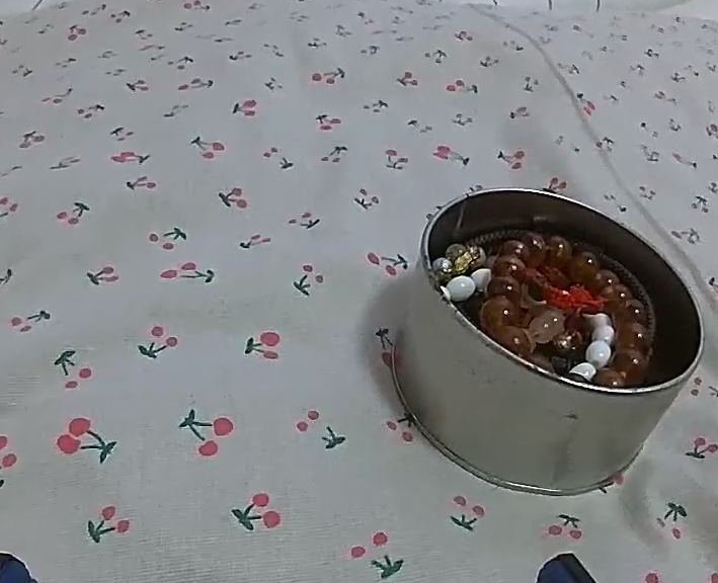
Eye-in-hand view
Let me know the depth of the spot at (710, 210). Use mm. 298 millimetres.
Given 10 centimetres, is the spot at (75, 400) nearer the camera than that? No.
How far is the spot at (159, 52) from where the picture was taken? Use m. 0.359 metres.
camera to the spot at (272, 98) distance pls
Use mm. 320 millimetres.
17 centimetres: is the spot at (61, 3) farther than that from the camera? Yes.
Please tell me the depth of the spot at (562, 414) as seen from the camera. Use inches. 6.3 inches.
